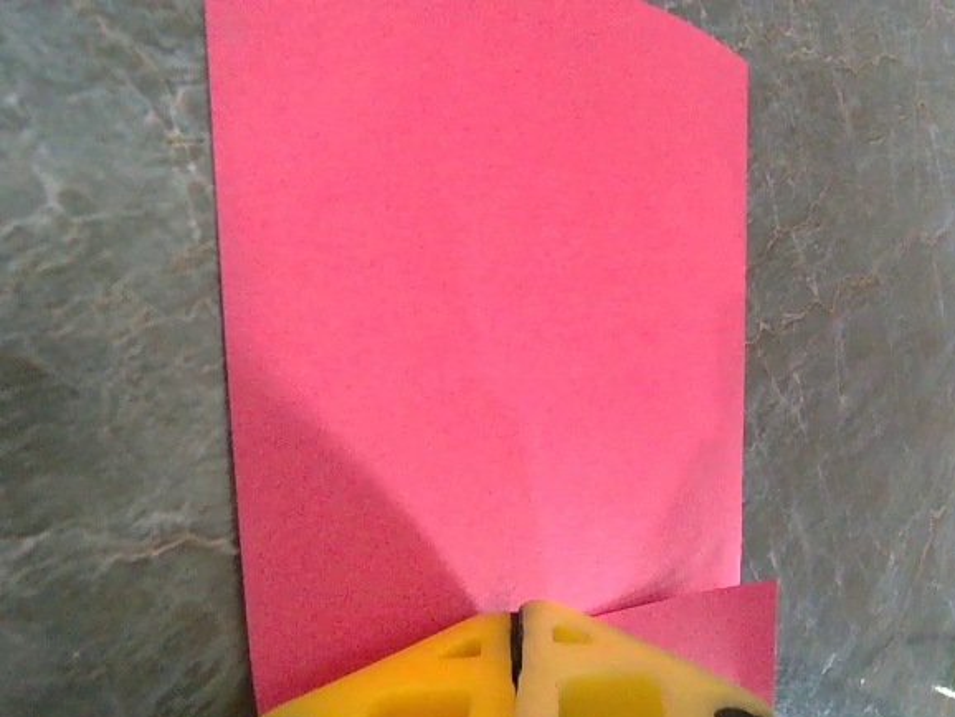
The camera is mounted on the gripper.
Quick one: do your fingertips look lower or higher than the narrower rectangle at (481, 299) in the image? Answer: Lower.
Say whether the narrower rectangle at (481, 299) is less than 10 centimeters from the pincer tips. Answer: Yes.
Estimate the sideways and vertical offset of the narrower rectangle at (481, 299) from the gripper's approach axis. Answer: 0.7 centimeters left, 4.5 centimeters up.
